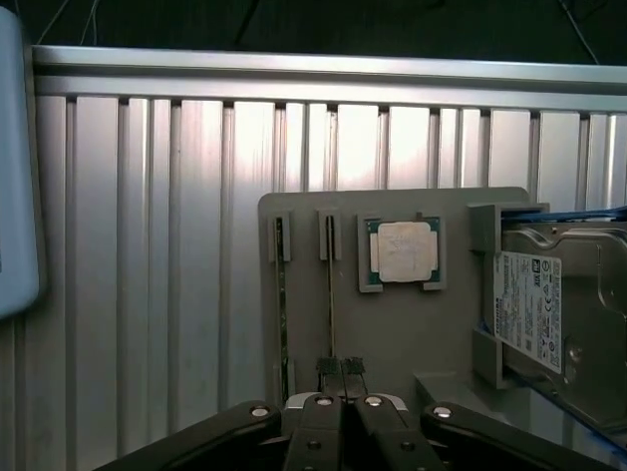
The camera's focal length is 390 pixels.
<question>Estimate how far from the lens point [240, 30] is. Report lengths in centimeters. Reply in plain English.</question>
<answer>In camera coordinates, point [240, 30] has a depth of 109.4 centimeters.</answer>
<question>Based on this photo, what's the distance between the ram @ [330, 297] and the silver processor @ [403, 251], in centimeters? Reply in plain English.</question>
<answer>From the ram @ [330, 297] to the silver processor @ [403, 251] it is 6.2 centimeters.</answer>
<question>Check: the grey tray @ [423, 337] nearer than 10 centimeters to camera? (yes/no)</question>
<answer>no</answer>
